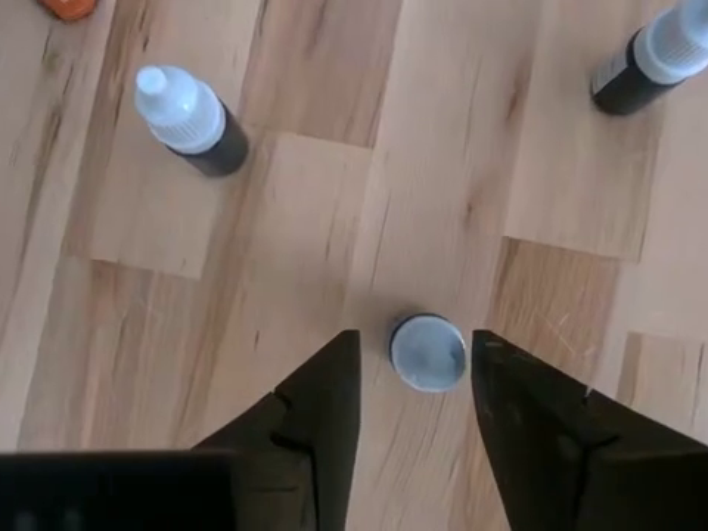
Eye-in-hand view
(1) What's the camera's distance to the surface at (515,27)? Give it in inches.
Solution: I'd say 5.8 inches.
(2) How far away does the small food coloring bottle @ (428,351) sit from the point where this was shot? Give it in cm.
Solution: 11.0 centimetres from the camera.
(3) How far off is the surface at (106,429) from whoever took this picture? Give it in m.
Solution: Approximately 0.144 metres.
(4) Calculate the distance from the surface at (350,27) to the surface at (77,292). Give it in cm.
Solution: About 11.7 centimetres.
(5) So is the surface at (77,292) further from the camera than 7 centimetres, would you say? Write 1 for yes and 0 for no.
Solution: 1
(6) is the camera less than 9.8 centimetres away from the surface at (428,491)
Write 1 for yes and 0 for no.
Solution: 0
